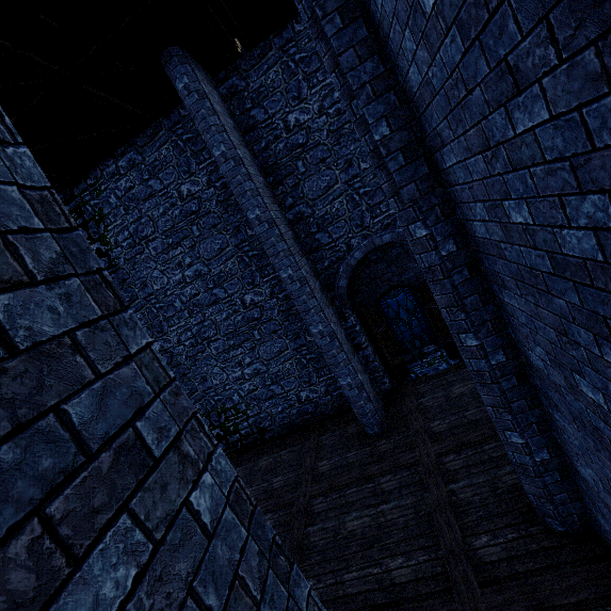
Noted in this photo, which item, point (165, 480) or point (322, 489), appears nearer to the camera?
point (165, 480)

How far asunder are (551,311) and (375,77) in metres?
2.84

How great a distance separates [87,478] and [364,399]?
26.2ft

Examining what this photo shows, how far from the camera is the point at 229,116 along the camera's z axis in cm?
838

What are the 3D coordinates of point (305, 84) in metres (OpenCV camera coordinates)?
(0.00, -5.42, 8.42)

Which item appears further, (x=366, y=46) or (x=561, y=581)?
(x=561, y=581)

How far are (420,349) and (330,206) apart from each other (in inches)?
232

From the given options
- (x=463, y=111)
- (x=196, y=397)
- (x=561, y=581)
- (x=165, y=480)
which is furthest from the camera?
(x=196, y=397)

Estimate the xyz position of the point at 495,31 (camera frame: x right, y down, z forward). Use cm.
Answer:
(93, -135, 170)

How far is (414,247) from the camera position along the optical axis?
13.6 ft

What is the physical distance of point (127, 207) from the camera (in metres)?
9.89

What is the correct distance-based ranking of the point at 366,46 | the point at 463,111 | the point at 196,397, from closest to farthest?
1. the point at 463,111
2. the point at 366,46
3. the point at 196,397

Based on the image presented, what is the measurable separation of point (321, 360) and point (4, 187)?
9460 mm

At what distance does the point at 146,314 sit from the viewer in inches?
422

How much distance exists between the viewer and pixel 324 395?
416 inches

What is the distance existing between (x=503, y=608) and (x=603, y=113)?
18.3 ft

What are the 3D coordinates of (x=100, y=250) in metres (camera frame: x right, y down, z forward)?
(-6.28, -1.70, 10.37)

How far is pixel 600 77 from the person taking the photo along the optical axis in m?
1.26

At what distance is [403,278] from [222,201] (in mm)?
5608

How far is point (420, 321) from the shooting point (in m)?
12.6

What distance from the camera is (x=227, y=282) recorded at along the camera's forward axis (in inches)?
395

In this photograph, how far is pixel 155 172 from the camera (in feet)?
31.2

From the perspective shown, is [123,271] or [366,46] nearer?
[366,46]
